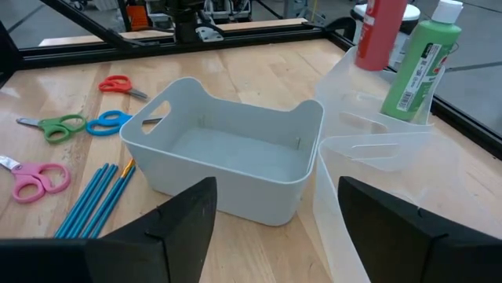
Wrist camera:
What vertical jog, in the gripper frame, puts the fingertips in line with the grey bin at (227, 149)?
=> down 7.5 centimeters
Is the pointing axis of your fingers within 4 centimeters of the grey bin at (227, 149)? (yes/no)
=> no
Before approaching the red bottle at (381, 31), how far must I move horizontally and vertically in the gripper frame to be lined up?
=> right 16.5 centimeters, up 7.6 centimeters
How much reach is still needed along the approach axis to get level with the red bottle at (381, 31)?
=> 28.1 centimeters
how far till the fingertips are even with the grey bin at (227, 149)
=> 22.8 centimeters
